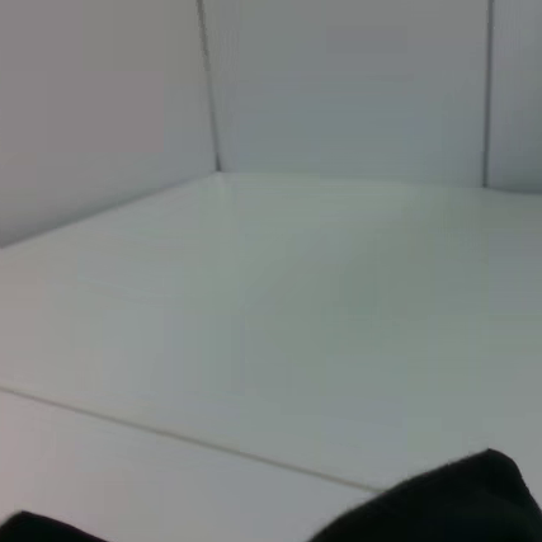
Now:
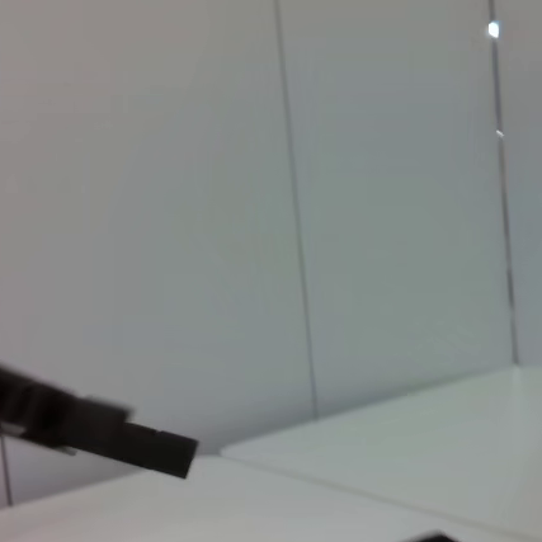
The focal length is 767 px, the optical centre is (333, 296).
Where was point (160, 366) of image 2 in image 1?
out of view
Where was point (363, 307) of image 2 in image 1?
[10, 114]
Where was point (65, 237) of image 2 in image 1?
out of view
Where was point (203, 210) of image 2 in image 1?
out of view
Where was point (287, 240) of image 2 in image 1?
out of view
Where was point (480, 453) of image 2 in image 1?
[150, 306]
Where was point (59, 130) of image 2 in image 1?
out of view
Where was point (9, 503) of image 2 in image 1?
out of view
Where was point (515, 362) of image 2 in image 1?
[219, 169]
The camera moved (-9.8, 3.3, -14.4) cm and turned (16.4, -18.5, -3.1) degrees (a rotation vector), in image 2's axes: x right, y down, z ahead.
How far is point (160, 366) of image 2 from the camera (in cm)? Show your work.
In image 1: out of view, so can't triangulate
Depth by eye ≈ 90.2 cm
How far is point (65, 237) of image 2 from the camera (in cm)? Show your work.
In image 1: out of view, so can't triangulate
Depth by eye ≈ 83.0 cm
